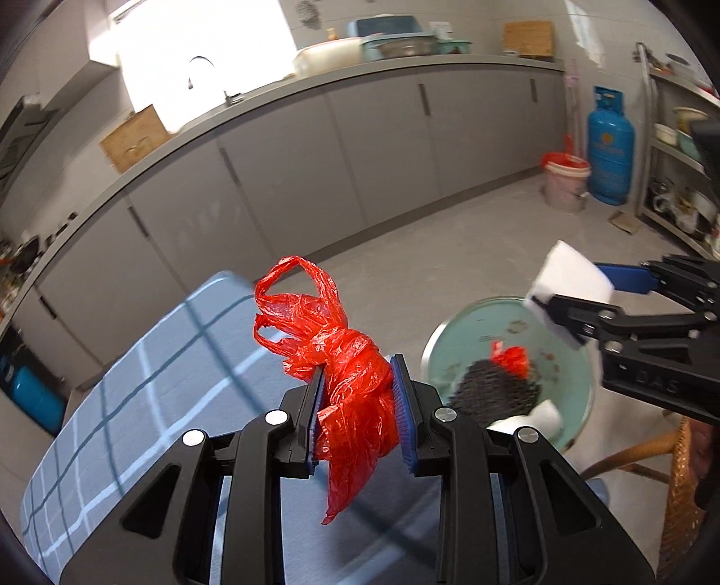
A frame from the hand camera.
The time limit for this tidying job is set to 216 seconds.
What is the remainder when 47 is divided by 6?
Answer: The remainder is 5.
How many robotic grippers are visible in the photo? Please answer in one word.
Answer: Two
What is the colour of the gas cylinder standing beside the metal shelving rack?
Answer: The gas cylinder is blue.
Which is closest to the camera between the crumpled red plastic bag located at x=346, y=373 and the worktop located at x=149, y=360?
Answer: the crumpled red plastic bag
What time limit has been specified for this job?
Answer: 216 seconds
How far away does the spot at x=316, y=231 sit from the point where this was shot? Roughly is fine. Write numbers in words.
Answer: forty-five inches
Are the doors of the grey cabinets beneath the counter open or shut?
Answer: The grey cabinet doors are shut.
